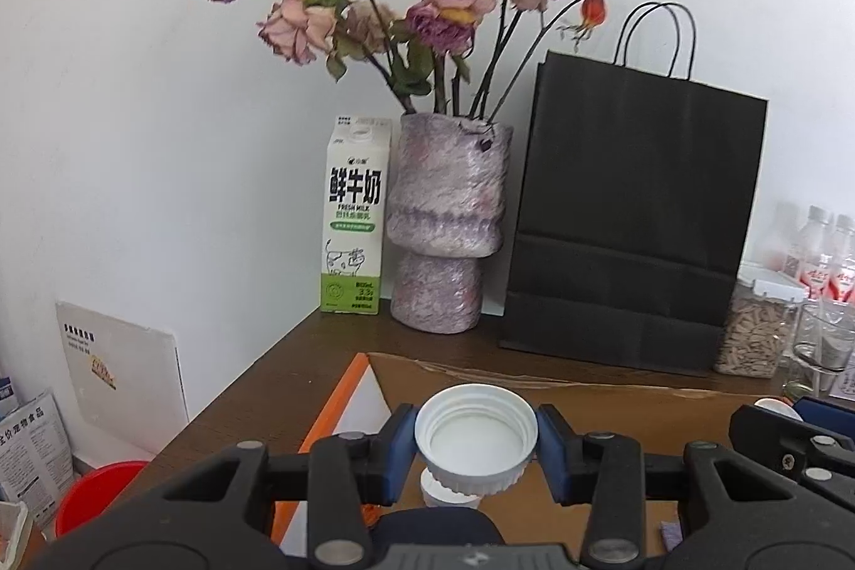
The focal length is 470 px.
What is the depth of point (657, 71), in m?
0.50
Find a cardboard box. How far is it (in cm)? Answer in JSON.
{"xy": [361, 142], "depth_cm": 50.0}
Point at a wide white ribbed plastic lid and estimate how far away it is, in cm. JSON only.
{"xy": [476, 434], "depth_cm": 13.9}
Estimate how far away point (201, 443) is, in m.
0.29
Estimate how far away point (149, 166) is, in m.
0.63
